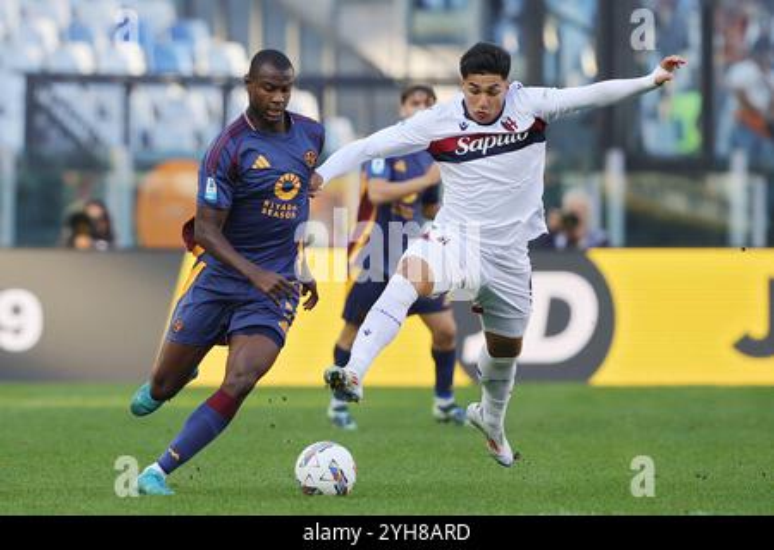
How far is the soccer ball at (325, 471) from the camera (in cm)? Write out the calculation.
Edge pixels: (293, 469), (357, 469)
Actual size ~ 31.5 cm
Size in pixels = 357 - 293 = 64 px
Focal length ~ 1950 px
Depth = focal length * actual size / size in pixels = 1950 * 31.5 / 64 = 959.8 cm
